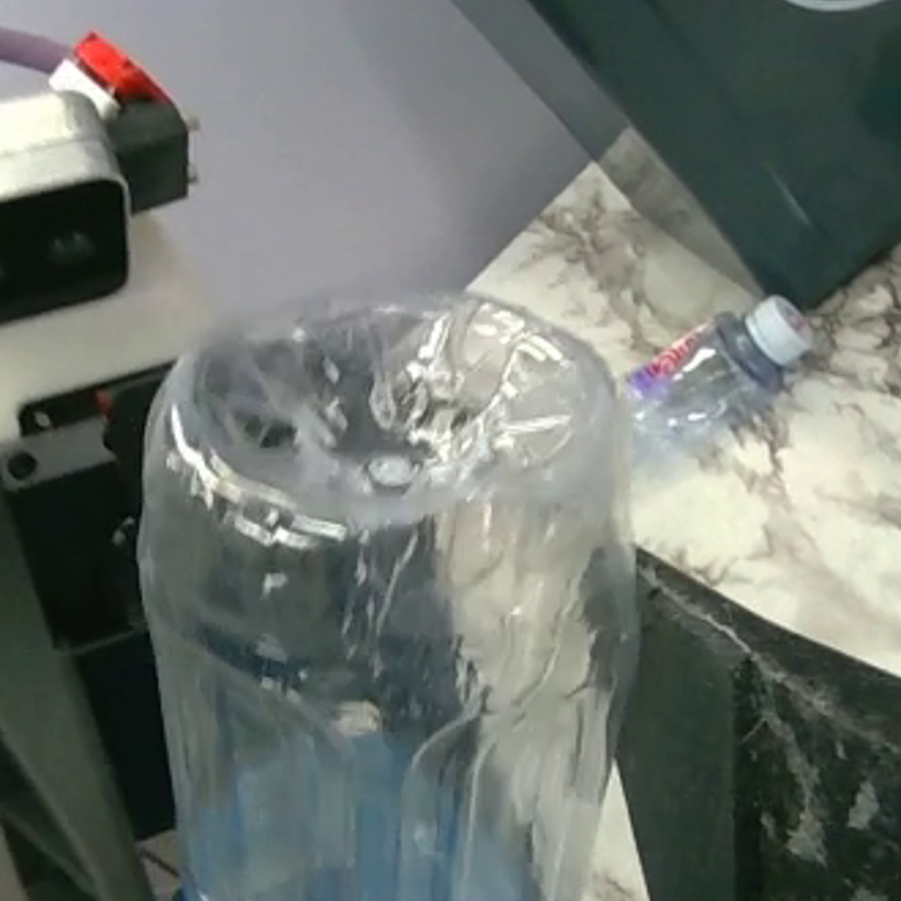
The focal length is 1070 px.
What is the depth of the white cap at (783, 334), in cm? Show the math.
Actual span ≈ 3.4 cm
Endpoints: (756, 307), (805, 356)
Span in pixels = √((805 − 756)² + (356 − 307)²) = 69 px
Distance = focal length × actual span ÷ span in pixels = 1070 × 3.4 ÷ 69 = 52.7 cm
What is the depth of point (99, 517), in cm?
22.3
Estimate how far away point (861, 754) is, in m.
0.074
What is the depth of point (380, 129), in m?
0.824
